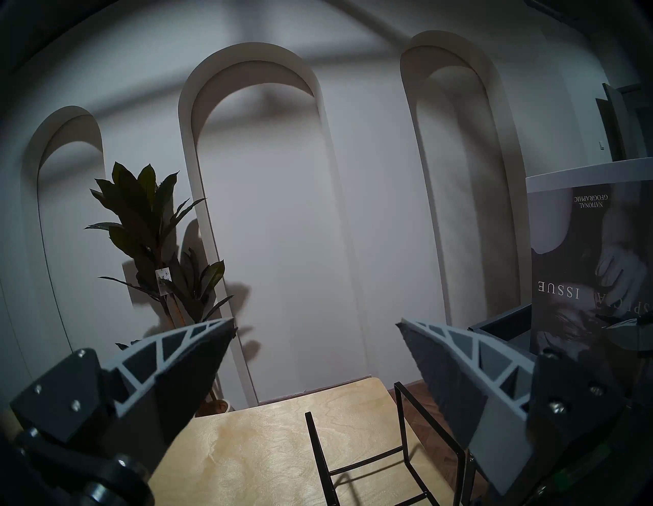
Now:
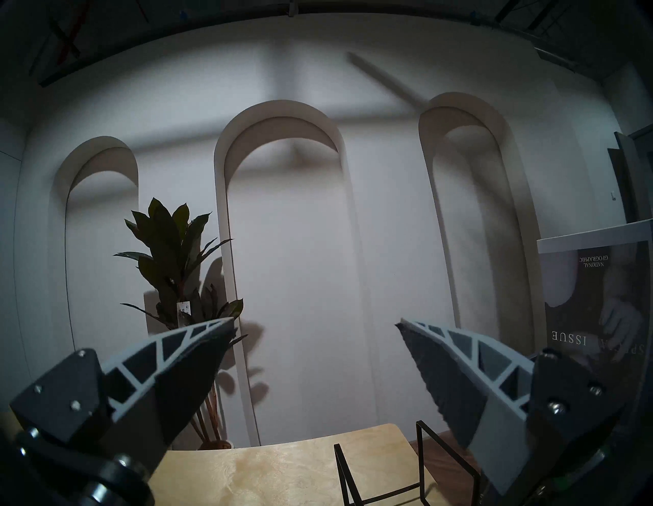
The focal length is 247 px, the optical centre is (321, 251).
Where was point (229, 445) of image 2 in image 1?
[225, 404]
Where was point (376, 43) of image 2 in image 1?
out of view
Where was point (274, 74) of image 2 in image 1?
[239, 16]
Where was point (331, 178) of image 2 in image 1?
[308, 125]
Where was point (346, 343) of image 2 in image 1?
[333, 296]
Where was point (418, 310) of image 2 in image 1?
[403, 260]
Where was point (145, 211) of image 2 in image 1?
[109, 178]
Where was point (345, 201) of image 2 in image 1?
[325, 150]
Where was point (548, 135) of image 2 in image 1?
[535, 79]
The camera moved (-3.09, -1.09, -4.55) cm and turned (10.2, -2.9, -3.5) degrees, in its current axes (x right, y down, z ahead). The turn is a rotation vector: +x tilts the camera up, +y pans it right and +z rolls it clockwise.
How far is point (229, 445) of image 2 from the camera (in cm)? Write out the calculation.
In image 1: (225, 404)
Lens distortion: too large to triangulate
Depth by eye ≈ 120.3 cm
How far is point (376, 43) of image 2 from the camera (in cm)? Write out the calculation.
In image 1: out of view, so can't triangulate
Depth by eye ≈ 160.0 cm
